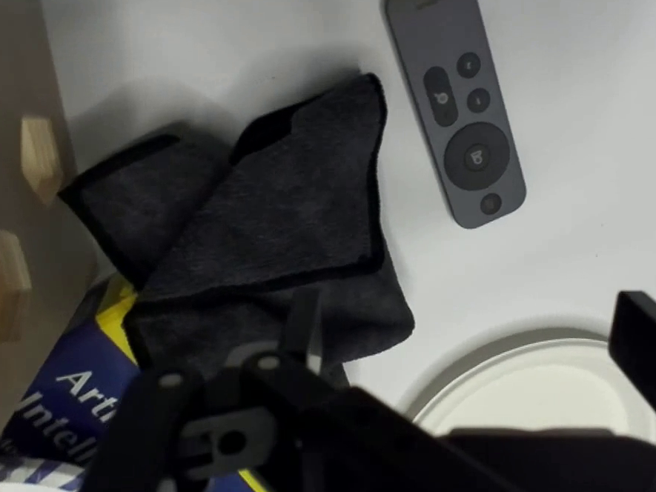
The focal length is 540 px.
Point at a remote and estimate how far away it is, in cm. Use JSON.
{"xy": [435, 20], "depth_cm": 27.8}
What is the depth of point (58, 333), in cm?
23.8
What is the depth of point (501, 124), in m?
0.31
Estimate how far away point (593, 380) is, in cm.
40.2
